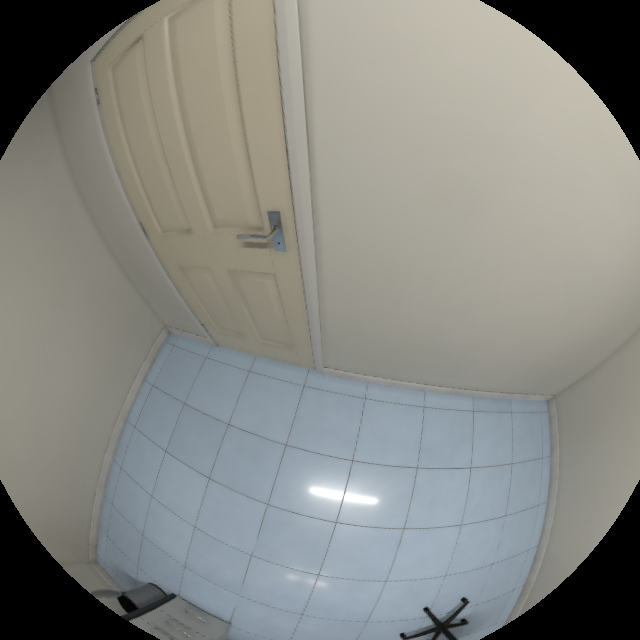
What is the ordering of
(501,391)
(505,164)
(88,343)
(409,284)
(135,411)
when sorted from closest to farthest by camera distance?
(505,164) < (409,284) < (88,343) < (501,391) < (135,411)

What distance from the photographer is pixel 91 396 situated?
825 mm

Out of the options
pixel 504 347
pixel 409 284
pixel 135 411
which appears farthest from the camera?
pixel 135 411

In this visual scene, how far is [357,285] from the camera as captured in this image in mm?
727

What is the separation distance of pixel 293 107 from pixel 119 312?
165.4 cm

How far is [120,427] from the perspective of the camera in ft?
3.434

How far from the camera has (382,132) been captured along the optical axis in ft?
1.083

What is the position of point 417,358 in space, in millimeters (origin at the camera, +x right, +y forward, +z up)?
(491, 998, -194)

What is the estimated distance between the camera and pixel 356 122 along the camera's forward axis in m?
0.325

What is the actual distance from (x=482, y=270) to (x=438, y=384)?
0.897m

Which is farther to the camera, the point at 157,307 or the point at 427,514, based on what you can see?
the point at 157,307

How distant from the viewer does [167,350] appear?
1540mm

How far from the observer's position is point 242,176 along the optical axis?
49.4cm

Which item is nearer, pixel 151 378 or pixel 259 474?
pixel 259 474

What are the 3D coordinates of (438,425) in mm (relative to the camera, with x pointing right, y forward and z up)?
(761, 1124, -678)

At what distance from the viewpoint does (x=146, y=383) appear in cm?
134.5

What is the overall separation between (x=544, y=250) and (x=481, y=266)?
241mm

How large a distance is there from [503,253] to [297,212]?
0.618 meters

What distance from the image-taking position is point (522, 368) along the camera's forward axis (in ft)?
2.716

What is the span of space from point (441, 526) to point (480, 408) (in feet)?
2.796

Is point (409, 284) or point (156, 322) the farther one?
point (156, 322)

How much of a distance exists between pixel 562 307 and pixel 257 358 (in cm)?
178.3

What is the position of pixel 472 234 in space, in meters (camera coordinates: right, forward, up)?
(0.415, 0.452, 0.233)
